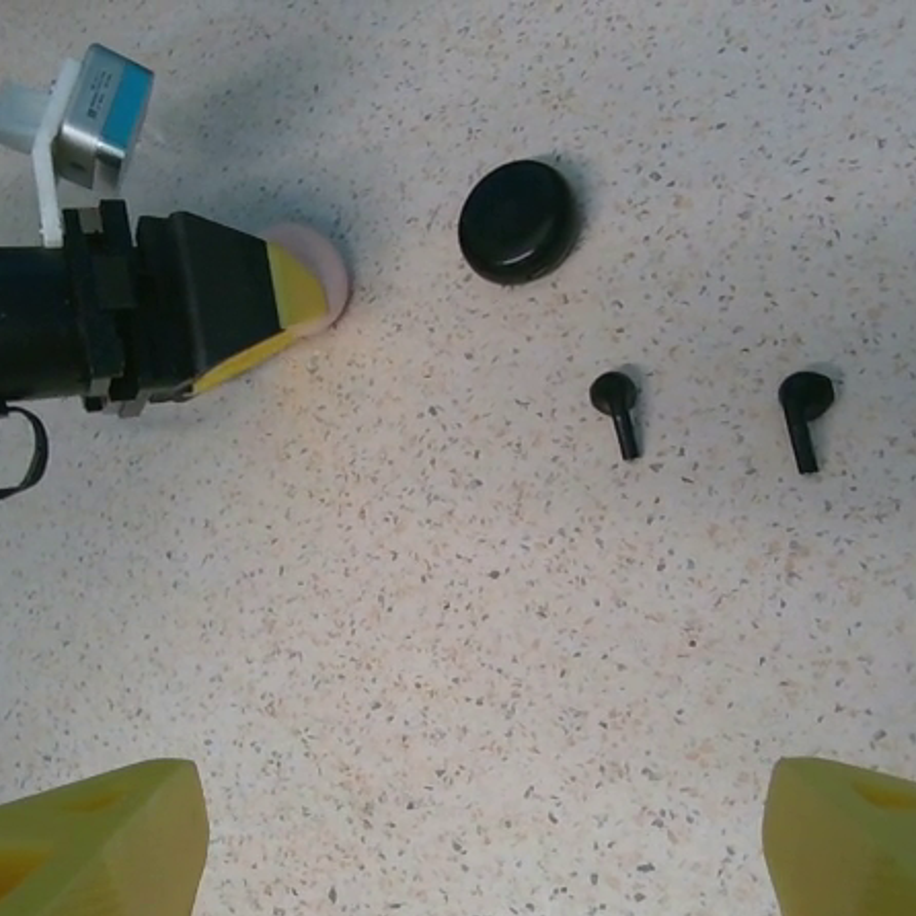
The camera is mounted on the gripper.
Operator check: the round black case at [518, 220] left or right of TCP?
That's right.

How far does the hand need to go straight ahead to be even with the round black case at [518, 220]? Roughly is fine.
About 25 cm, forward only.

